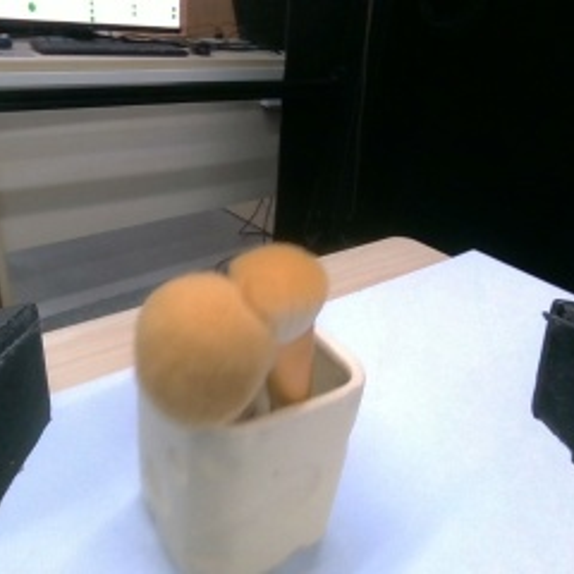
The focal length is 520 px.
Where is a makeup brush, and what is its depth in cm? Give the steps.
Position in the image: (202, 343)
Endpoints: (148, 298), (252, 401)
Size in pixels = sqrt((252 - 148)^2 + (401 - 298)^2) = 146 px
True size ≈ 4.3 cm
Distance = focal length * true size / size in pixels = 520 * 4.3 / 146 = 15.3 cm
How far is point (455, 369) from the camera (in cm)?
40.9
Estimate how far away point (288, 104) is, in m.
1.288
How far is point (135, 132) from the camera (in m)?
1.487
